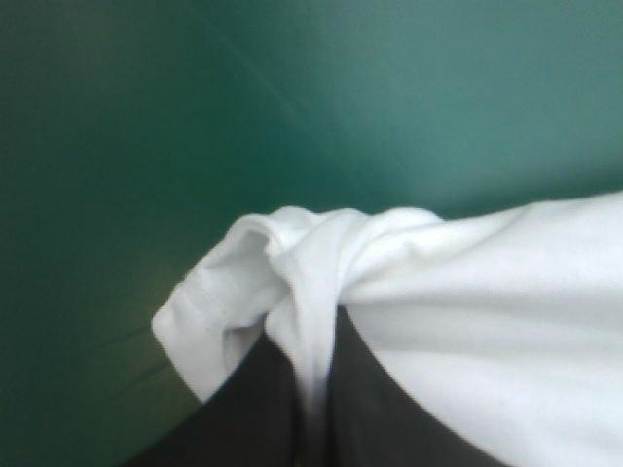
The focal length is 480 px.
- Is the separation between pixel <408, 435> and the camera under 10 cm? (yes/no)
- Yes
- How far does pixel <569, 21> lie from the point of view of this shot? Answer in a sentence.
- The distance between the lens and pixel <569, 21> is 14.7 cm.
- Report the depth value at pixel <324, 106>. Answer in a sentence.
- The camera sees pixel <324, 106> at a depth of 15.7 cm.
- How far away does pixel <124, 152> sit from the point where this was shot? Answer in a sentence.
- The camera sees pixel <124, 152> at a depth of 16.5 cm.
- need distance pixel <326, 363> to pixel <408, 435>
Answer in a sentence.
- In the real scene, pixel <326, 363> and pixel <408, 435> are separated by 2.5 cm, point to point.
